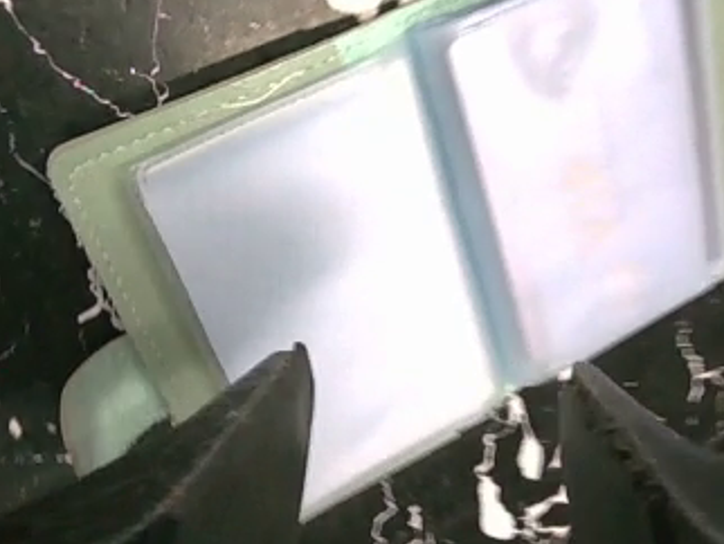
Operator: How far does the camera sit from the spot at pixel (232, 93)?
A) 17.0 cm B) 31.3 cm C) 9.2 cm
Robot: A)
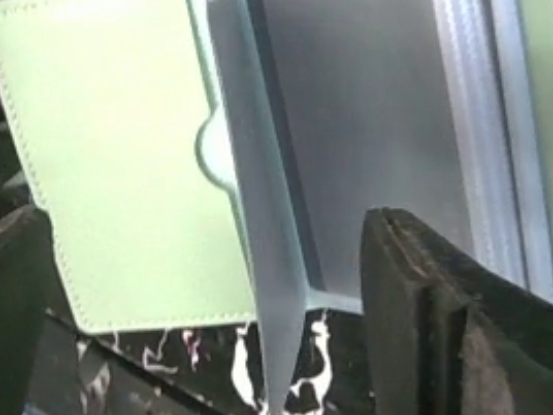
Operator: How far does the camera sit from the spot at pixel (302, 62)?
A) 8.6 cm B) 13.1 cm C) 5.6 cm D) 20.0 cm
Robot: D)
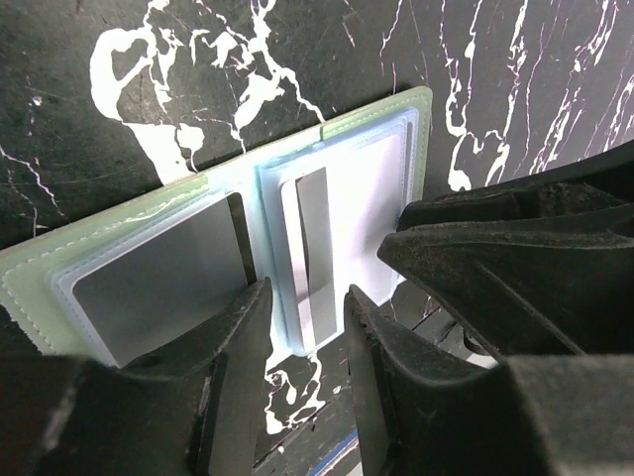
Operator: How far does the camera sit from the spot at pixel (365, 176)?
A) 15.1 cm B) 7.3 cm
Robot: A)
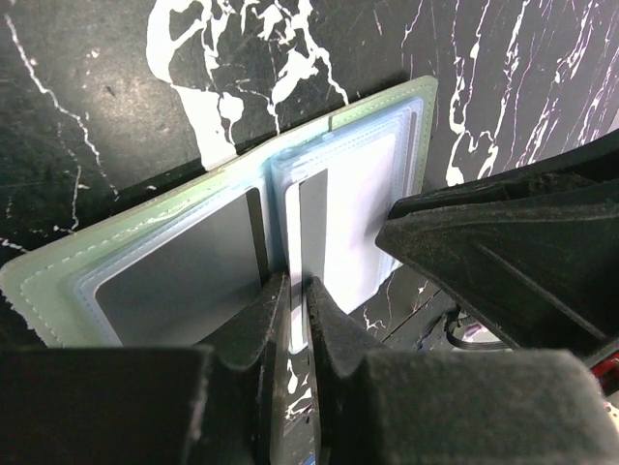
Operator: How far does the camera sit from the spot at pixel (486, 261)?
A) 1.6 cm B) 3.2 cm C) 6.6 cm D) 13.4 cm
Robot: D)
